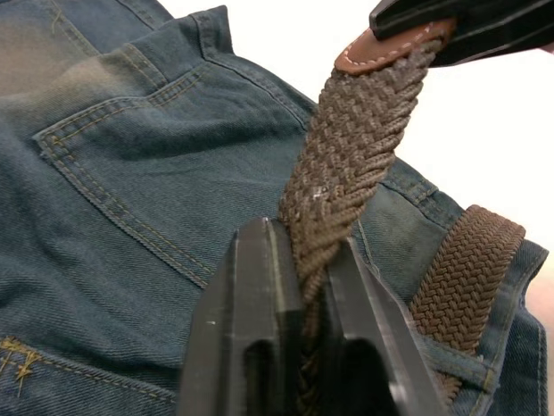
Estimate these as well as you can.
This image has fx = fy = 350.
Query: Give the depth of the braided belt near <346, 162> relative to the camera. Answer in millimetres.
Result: 71mm
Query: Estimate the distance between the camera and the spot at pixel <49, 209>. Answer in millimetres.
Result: 173mm
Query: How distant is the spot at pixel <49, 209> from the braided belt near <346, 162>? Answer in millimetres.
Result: 163mm
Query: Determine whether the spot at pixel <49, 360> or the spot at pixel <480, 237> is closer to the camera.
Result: the spot at pixel <49, 360>
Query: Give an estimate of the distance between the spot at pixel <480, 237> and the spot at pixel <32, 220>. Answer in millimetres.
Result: 218mm
